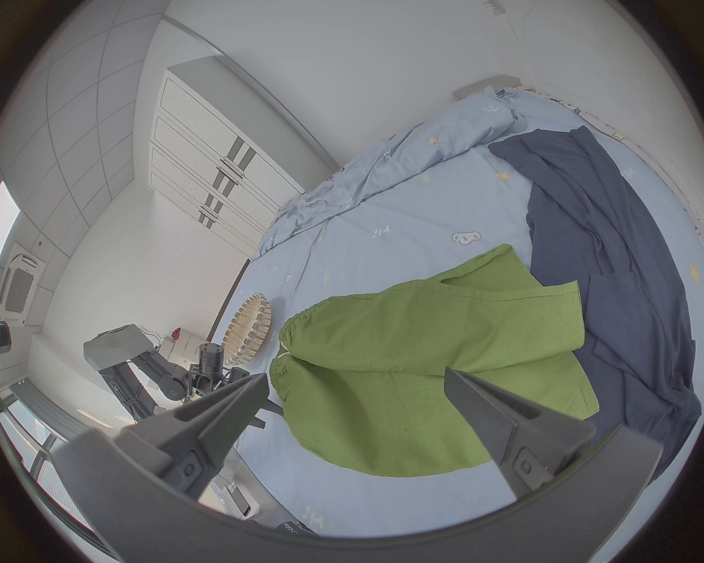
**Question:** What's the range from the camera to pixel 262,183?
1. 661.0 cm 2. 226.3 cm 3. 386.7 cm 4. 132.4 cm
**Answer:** 4

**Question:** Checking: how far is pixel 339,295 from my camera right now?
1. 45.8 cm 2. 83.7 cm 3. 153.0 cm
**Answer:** 1

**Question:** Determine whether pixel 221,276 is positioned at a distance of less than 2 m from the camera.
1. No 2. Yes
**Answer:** 1

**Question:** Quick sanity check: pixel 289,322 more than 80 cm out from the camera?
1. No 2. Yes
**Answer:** 1

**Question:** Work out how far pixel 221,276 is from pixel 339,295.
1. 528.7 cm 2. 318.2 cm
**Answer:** 2

